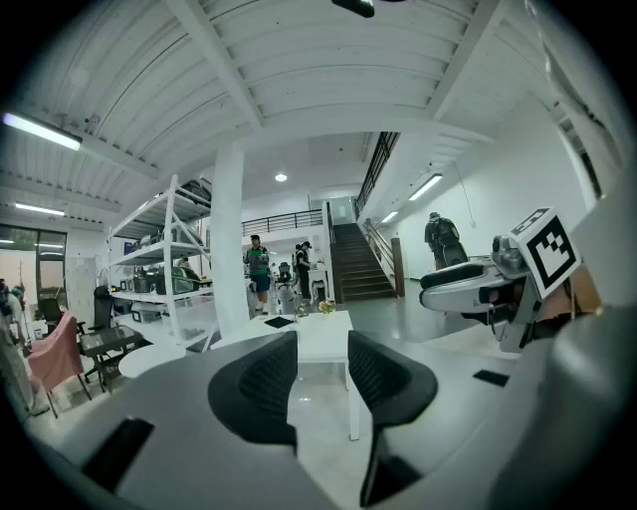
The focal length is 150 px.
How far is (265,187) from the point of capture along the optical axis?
6.373 meters

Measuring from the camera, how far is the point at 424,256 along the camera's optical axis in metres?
3.539

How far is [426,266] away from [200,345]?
464.4cm

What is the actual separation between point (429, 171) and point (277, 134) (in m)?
2.989

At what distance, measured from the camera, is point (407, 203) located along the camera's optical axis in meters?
4.057

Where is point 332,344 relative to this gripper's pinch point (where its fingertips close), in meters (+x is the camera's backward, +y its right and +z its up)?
(-0.575, 0.054, -0.374)

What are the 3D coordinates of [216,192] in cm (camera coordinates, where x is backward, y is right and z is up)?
(-130.3, -106.9, 66.9)

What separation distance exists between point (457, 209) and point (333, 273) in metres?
2.804

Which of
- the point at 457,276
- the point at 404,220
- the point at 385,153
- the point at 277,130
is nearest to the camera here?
the point at 457,276

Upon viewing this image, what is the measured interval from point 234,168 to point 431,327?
3.014 meters

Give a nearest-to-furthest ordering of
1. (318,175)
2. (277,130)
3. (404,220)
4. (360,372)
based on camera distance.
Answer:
1. (360,372)
2. (277,130)
3. (404,220)
4. (318,175)

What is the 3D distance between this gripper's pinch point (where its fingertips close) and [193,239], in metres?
1.552

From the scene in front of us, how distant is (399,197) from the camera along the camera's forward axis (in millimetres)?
3814

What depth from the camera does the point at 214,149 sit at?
136.6 centimetres

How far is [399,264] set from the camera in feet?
9.631

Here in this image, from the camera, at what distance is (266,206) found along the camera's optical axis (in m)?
6.994

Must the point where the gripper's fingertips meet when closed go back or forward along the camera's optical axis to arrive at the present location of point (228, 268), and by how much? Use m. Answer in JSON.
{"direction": "forward", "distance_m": 1.169}

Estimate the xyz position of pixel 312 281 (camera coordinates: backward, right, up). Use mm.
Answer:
(-3294, -185, -526)

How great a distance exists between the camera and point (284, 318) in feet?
3.732

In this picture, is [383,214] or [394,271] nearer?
[394,271]

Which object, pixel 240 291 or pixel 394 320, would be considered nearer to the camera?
pixel 240 291

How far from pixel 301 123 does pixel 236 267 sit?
5.485 ft

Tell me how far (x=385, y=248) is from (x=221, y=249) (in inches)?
138.67

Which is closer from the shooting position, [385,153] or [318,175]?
[385,153]

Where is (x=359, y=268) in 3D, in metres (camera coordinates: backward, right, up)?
(-3.974, 1.058, -0.292)

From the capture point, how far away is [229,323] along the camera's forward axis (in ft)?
4.034

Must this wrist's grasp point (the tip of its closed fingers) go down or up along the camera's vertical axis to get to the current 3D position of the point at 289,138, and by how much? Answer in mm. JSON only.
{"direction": "up", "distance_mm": 1407}
